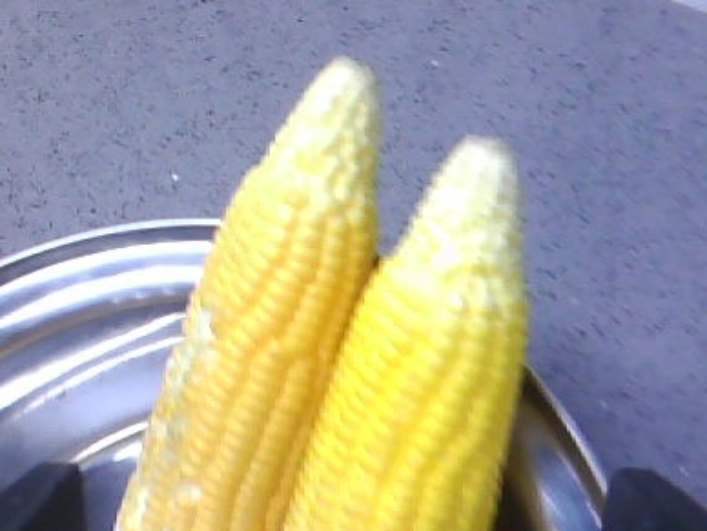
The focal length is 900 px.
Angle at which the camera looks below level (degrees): 54°
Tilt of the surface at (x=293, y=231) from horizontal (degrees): 28°
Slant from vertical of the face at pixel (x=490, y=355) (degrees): 43°
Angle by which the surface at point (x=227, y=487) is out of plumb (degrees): 40°
